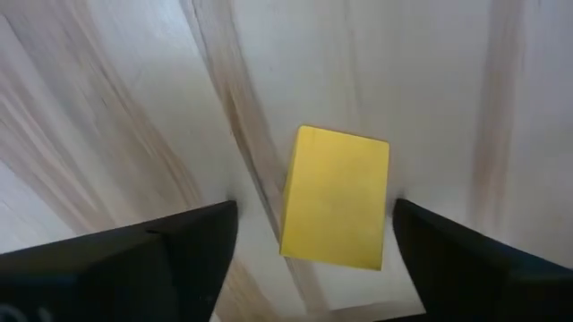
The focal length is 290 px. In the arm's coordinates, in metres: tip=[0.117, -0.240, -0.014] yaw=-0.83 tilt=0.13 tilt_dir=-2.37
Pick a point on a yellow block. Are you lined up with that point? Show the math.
Yellow block: at (335, 191)
Going straight down, the gripper lands at: (316, 214)
Offset right in the image ≈ 0.004 m
Offset up in the image ≈ 0.018 m
Image right, in the arm's axes = (cos(yaw), sin(yaw)) = (cos(-0.83), sin(-0.83)) = (0.675, -0.738)
Image up, in the arm's axes = (-sin(yaw), cos(yaw)) = (0.738, 0.675)
Move = offset right · image right + offset up · image up = 0.004 · (0.675, -0.738) + 0.018 · (0.738, 0.675) = (0.016, 0.009) m
Target = tip + move = (0.117, -0.240) + (0.016, 0.009) = (0.133, -0.231) m
Distance to move = √(0.016² + 0.009²) = 0.018 m
Lined up (within 0.02 m)? 0.018 < 0.02, so yes
